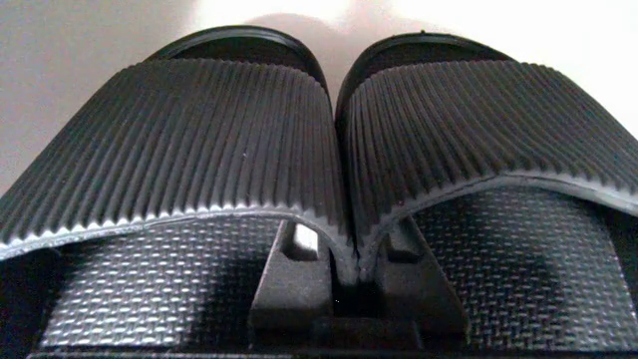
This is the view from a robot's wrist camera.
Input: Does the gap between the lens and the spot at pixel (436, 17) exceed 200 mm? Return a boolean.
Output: true
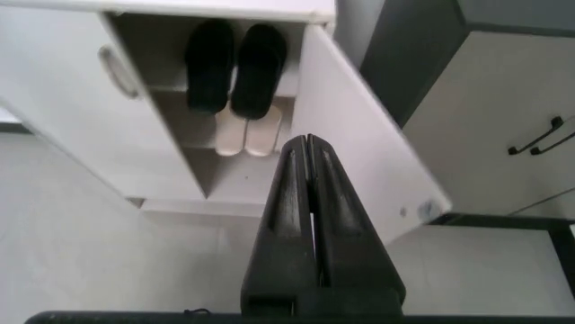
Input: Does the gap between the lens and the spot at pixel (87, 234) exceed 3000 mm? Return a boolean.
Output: false
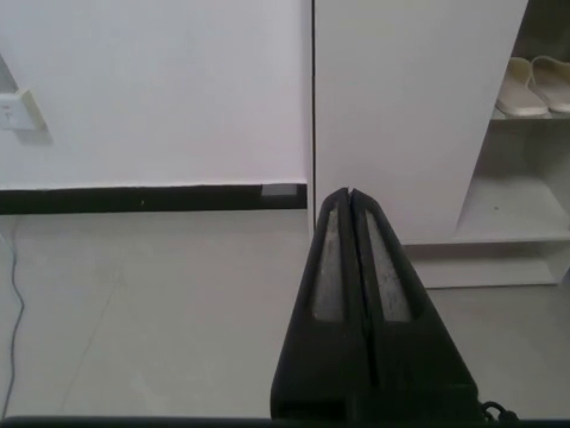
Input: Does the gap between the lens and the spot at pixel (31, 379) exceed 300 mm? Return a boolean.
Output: true
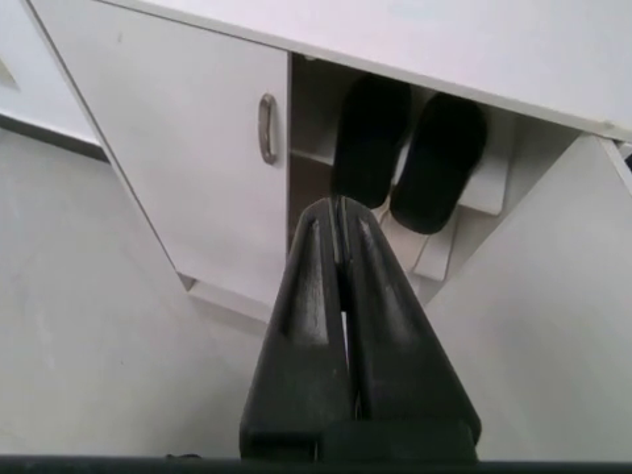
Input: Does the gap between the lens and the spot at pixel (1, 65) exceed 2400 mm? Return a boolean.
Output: false
